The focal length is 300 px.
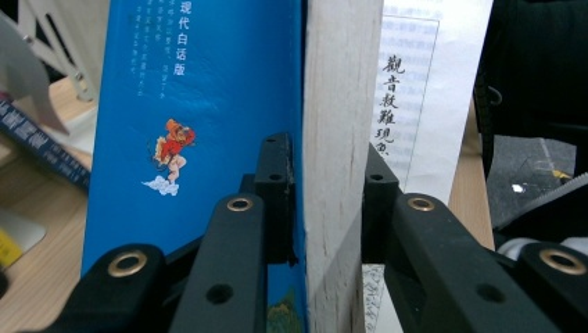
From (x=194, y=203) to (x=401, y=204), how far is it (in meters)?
0.106

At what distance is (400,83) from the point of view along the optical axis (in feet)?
0.551

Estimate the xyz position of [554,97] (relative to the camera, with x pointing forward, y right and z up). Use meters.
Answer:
(0.337, 0.294, 0.078)

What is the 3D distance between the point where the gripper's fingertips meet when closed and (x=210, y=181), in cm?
6.5

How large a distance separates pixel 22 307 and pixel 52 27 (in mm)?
293

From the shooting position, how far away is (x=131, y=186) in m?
0.151

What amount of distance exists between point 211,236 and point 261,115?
0.097 metres

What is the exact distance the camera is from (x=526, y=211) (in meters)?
0.354

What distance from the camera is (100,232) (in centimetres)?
15.0

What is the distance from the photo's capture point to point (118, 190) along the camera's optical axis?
151 mm

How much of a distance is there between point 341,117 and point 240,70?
0.089 meters

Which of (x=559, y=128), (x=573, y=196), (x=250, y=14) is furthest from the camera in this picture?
(x=559, y=128)

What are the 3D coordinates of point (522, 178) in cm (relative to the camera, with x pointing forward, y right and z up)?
(122.9, 94.0, -4.7)

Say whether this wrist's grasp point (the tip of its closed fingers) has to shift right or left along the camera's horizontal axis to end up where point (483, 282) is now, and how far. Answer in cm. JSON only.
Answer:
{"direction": "right", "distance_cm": 2.4}

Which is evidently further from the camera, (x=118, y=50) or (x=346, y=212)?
(x=118, y=50)

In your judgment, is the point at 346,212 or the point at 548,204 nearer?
the point at 346,212

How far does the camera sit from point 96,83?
382 millimetres

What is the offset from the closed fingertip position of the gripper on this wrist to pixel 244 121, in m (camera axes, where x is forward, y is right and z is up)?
(0.041, -0.035, 0.025)

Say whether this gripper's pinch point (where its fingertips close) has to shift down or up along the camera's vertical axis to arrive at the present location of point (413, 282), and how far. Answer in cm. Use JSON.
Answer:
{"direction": "down", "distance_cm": 2.7}

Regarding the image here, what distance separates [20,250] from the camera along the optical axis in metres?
0.232

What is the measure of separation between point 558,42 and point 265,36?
33.3 cm

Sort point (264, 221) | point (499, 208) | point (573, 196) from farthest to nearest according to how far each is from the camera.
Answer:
point (499, 208), point (573, 196), point (264, 221)

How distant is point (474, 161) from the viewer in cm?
32.9

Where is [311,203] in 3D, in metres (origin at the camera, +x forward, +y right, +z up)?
(0.079, 0.005, -0.009)

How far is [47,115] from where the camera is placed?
308 millimetres

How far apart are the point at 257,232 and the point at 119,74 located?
5.14 inches

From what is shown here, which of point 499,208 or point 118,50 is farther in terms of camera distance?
point 499,208
